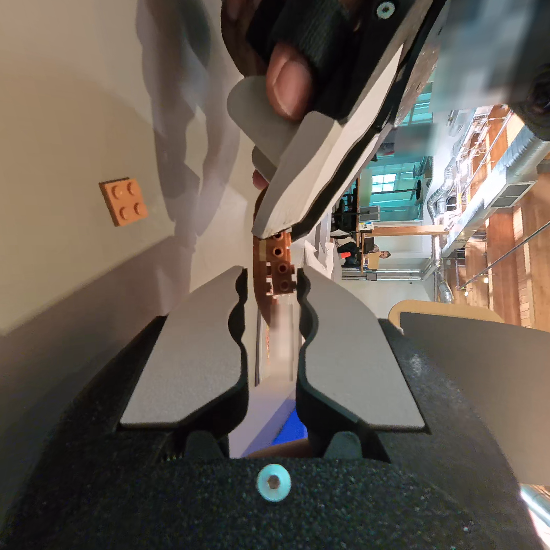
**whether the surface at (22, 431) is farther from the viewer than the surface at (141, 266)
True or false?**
False

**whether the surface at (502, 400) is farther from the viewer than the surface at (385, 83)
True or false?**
True

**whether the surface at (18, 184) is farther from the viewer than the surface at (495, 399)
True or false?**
False

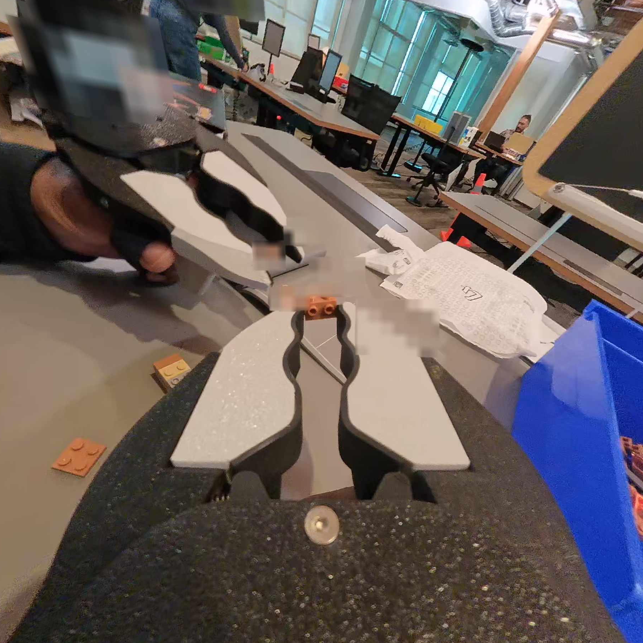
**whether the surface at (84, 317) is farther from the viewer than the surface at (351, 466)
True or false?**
True

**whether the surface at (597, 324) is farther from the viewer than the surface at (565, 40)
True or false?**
False

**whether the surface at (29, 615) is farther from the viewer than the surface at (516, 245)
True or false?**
False

